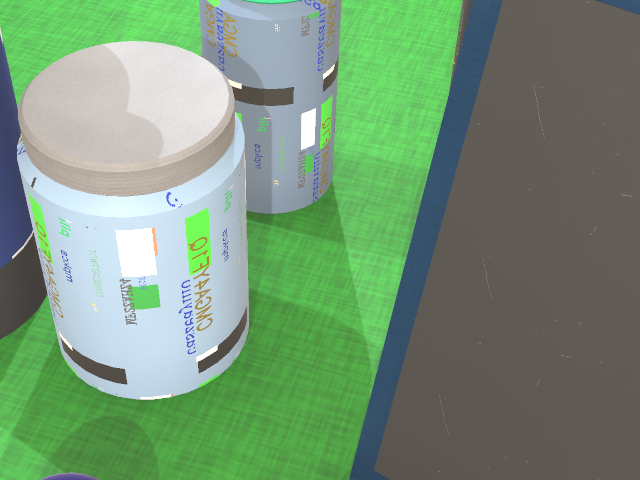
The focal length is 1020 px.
The picture puts the jar at (139, 215) at a depth of 36 centimetres.
Of the spot at (557, 355) and the spot at (108, 363), the one sitting further away is the spot at (108, 363).
The camera sees the spot at (405, 281) at a depth of 35 centimetres.
The spot at (550, 404) and the jar at (139, 215) are 15 centimetres apart.
As the crow flies, the spot at (557, 355) to the spot at (405, 281) is 6 centimetres.
From the viewpoint of this photo, the spot at (550, 404) is 34 centimetres away.
In camera coordinates, the spot at (186, 352) has a depth of 42 centimetres.
The actual distance between the spot at (86, 161) and the spot at (108, 363) is close to 10 centimetres.
